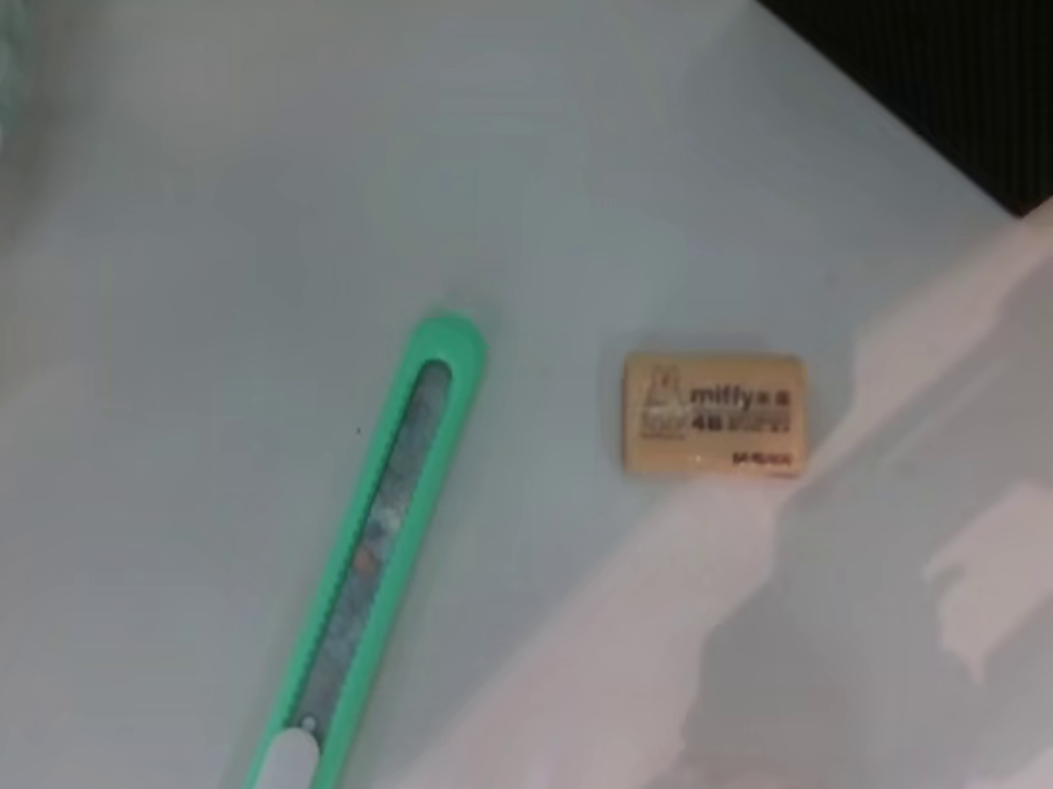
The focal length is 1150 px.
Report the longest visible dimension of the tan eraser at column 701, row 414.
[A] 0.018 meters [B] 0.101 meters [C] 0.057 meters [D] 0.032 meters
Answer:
D
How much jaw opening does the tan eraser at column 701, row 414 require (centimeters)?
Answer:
2.1 centimeters
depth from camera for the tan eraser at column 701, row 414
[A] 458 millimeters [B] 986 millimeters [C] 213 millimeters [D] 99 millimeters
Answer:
C
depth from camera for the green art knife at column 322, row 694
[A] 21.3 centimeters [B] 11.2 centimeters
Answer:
A
